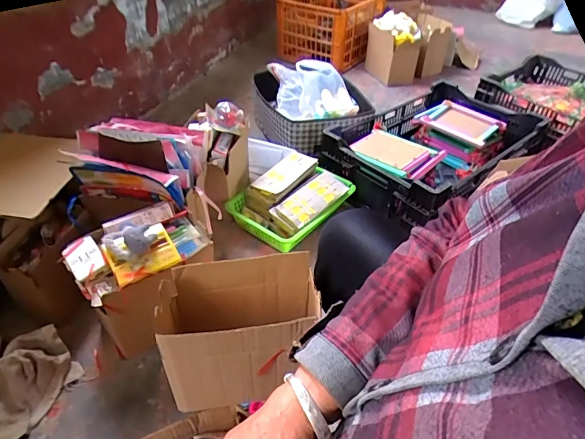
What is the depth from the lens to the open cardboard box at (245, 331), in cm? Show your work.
Opposite edges: (155, 317), (319, 317)
Real size parallel to the image plane ≈ 22.6 cm
Size in the image = 319 − 155 = 164 px
Focal length ≈ 410 px
Distance = focal length × real size ÷ size in the image = 410 × 22.6 ÷ 164 = 56.5 cm
